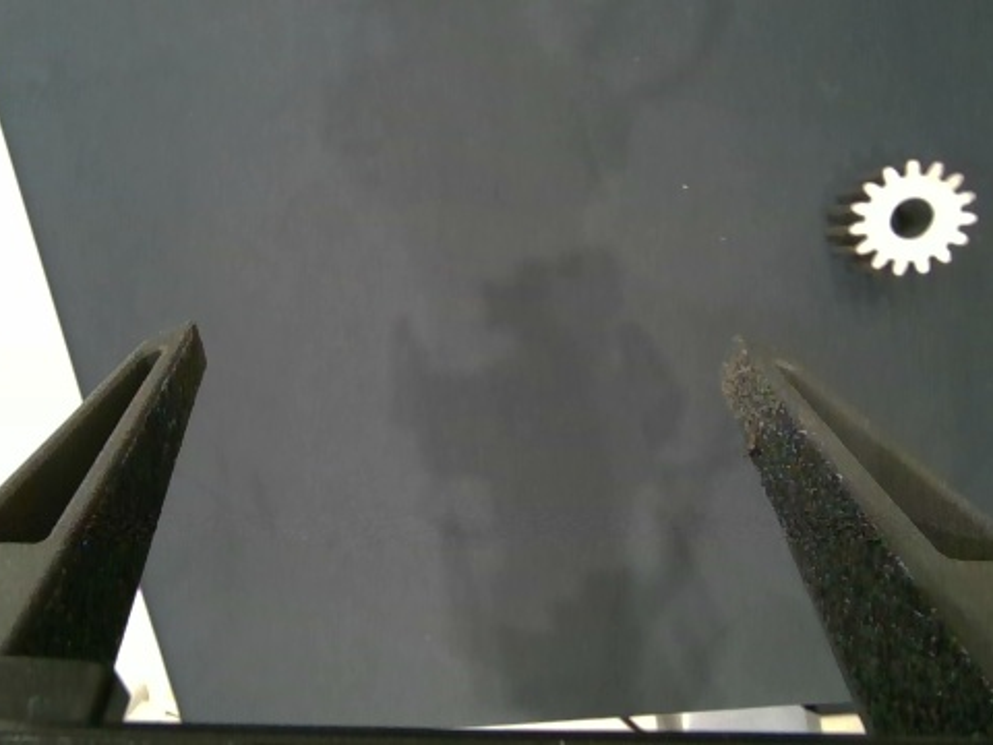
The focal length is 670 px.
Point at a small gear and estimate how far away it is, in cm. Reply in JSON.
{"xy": [911, 224], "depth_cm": 26.3}
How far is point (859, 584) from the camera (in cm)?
8.6
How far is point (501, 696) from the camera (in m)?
0.354
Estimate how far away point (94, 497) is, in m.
0.082
